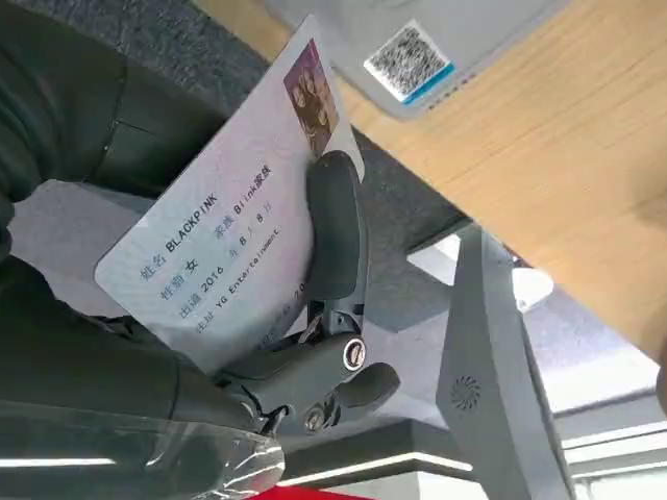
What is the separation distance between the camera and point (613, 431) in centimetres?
282.4

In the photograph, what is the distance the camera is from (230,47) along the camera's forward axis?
0.834 m

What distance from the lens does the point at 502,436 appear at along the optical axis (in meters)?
1.012

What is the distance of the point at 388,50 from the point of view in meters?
0.153

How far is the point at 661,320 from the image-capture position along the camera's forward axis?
388mm

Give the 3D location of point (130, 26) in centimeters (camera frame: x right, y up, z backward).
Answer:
(-36.0, 39.7, -78.9)

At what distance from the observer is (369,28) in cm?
14.7

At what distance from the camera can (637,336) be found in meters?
0.414

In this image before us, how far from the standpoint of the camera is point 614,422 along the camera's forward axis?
2.838 m

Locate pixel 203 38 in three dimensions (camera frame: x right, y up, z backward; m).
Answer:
(-0.237, 0.387, -0.815)

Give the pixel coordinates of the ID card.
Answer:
(226,230)
